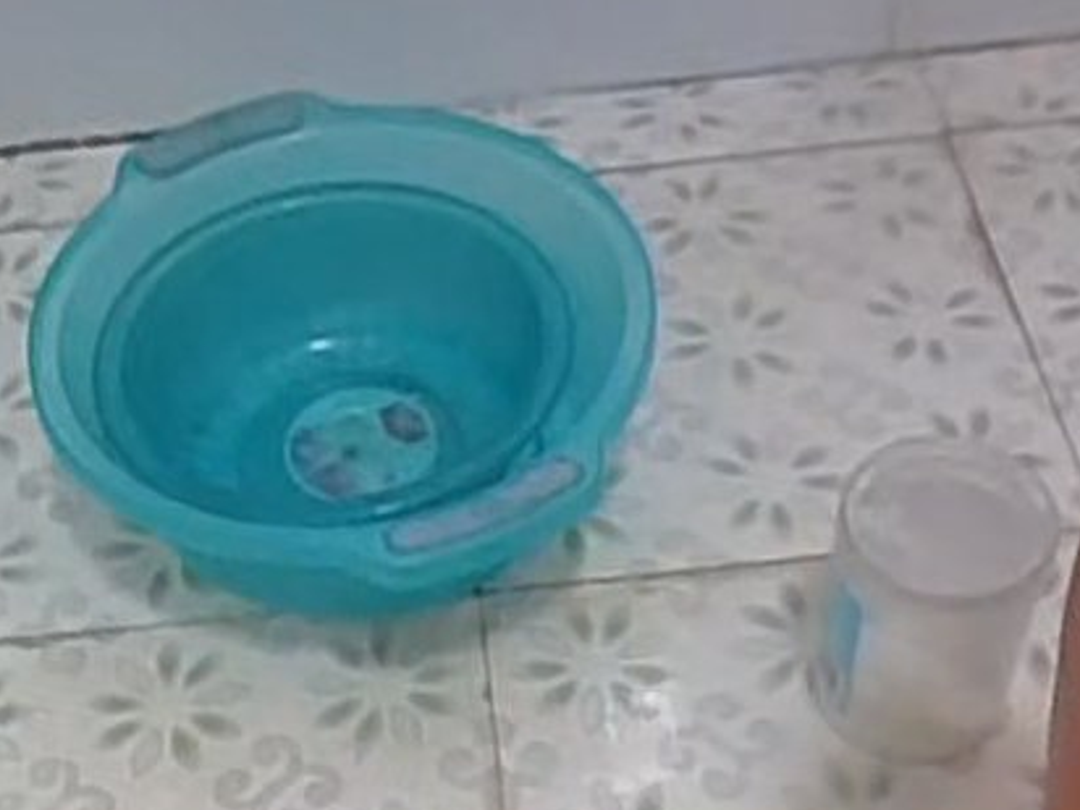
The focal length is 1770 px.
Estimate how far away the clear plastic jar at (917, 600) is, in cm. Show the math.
Edge pixels: (933, 437), (933, 761)
Physical size ~ 14.0 cm
Size in pixels = 761 - 437 = 324 px
Distance = focal length * physical size / size in pixels = 1770 * 14.0 / 324 = 76.5 cm
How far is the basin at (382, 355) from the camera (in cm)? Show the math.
Edge pixels: (28, 355), (654, 355)
Physical size ~ 31.7 cm
Size in pixels = 654 - 28 = 626 px
Distance = focal length * physical size / size in pixels = 1770 * 31.7 / 626 = 89.6 cm
